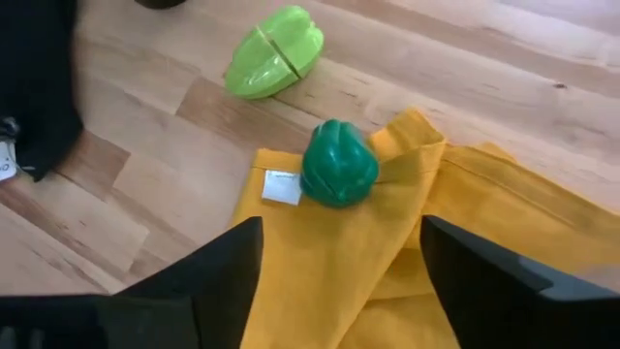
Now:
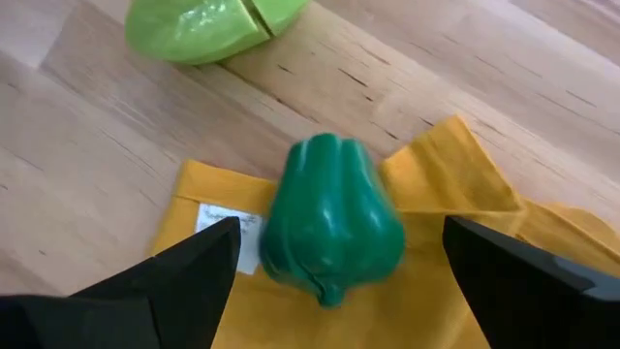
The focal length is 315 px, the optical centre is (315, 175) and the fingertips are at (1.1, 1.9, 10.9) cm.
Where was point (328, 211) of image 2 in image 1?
[332, 152]
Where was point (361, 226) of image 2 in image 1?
[350, 156]
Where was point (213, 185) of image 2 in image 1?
[272, 160]
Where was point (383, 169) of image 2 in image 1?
[370, 140]
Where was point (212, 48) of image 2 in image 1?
[268, 85]
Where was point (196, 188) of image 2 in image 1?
[263, 162]
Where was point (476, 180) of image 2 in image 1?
[424, 138]
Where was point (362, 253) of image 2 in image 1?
[352, 168]
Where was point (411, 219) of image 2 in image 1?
[388, 164]
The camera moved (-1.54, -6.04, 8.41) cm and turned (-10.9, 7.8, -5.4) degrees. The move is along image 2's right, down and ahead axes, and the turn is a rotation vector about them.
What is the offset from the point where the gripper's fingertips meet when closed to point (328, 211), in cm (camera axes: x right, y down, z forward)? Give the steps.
In image 1: (332, 152)
Lens distortion: small
With the camera's turn undone = (332, 152) rotated by (10.9, -7.8, 5.4) degrees = (294, 90)
Shift in y = 90 − 211 = -121 px
Pixels from centre = 90 − 175 = -85 px
Depth = (focal length × move down − pixels from centre × move ahead) / shift = (315 × (-6.04) − (-85) × 8.41) / (-121) = (-1902.6 − (-714.85)) / (-121) = -1187.75 / (-121) = 9.8 cm
Right of the camera = (x − centre x) × depth / focal length = (328 − 315) × 9.8 / 315 = 0.4 cm
Down from the camera = (y − centre y) × depth / focal length = (211 − 175) × 9.8 / 315 = 1.1 cm
From the fingertips = (right, down, depth) − fingertips = (0.4, 1.1, 9.8) − (1.1, 1.9, 10.9) = (-0.7, -0.8, -1.1) cm
Between the fingers? maybe
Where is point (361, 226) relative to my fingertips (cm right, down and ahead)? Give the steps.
In image 1: (350, 156)
Lens distortion: small
With the camera's turn undone = (350, 156) rotated by (10.9, -7.8, 5.4) degrees = (312, 96)
Shift in y = 96 − 226 = -130 px
Pixels from centre = 96 − 175 = -79 px
Depth = (focal length × move down − pixels from centre × move ahead) / shift = (315 × (-6.04) − (-79) × 8.41) / (-130) = (-1902.6 − (-664.39)) / (-130) = -1238.21 / (-130) = 9.5 cm
Right of the camera = (x − centre x) × depth / focal length = (361 − 315) × 9.5 / 315 = 1.4 cm
Down from the camera = (y − centre y) × depth / focal length = (226 − 175) × 9.5 / 315 = 1.5 cm
From the fingertips = (right, down, depth) − fingertips = (1.4, 1.5, 9.5) − (1.1, 1.9, 10.9) = (0.3, -0.4, -1.4) cm
Between the fingers? yes
